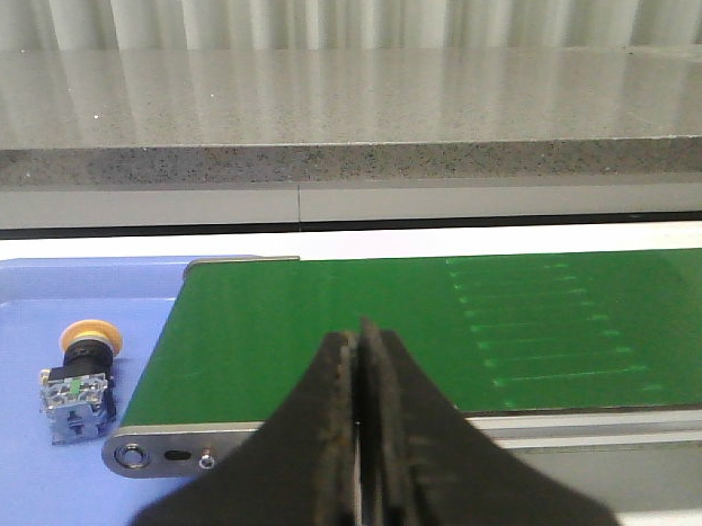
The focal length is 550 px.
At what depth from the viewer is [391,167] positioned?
543 millimetres

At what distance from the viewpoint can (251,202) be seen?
22.53 inches

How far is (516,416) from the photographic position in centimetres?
25.9

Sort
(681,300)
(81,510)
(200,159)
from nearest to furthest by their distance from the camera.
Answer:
(81,510)
(681,300)
(200,159)

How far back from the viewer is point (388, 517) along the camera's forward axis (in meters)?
0.073

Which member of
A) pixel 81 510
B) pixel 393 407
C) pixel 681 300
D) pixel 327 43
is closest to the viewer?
pixel 393 407

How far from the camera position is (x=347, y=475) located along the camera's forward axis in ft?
0.230

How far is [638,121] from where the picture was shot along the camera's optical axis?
1.899 ft

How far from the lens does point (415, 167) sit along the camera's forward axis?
0.544m

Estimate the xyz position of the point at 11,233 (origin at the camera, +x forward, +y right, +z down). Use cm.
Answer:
(58.1, -35.2, -3.1)

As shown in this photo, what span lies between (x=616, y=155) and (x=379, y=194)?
0.237m

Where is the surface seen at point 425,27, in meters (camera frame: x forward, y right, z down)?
(0.993, 0.135, -0.429)

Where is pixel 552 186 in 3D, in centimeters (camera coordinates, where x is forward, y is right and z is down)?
(57.6, 21.1, -8.0)

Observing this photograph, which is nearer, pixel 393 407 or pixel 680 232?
pixel 393 407

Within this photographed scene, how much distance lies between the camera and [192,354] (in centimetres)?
30.3

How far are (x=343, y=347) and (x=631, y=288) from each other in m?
0.296

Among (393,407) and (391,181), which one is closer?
(393,407)

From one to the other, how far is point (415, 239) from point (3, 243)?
16.40 inches

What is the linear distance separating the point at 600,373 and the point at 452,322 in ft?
0.263

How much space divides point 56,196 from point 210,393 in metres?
0.388

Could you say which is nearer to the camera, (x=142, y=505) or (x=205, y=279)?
(x=142, y=505)

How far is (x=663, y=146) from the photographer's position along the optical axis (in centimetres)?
54.0

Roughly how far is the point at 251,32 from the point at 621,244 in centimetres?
76.7
